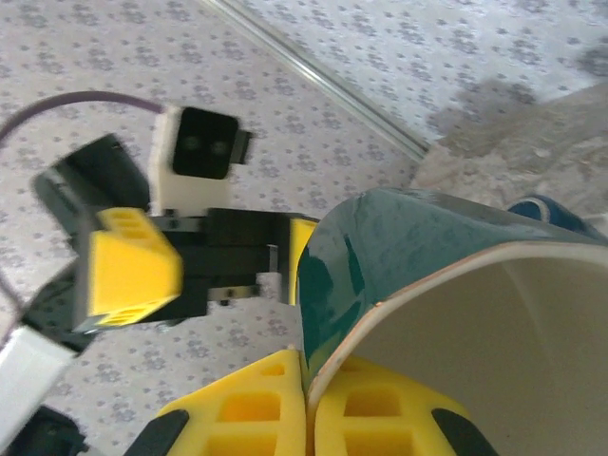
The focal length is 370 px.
Which lies at the greater depth: point <223, 51> or point <164, 182>? Format: JSON
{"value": "point <223, 51>"}
What distance is point <110, 440> from the camera at, in centimetres? Format: JSON
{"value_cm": 72.9}
Of point <264, 385> and point <415, 58>, is the latter farther from the camera? Format: JSON
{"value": true}
What's the length of the vector from point <415, 58> to point <264, 385>, in centimetres? Format: JSON
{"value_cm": 69.1}
Say which is nearer to the lens: point <47, 28> or point <172, 199>. Format: JSON
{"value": "point <172, 199>"}
Distance, point <164, 182> to point <47, 28>, in centimetres? Format: JSON
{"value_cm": 70.9}
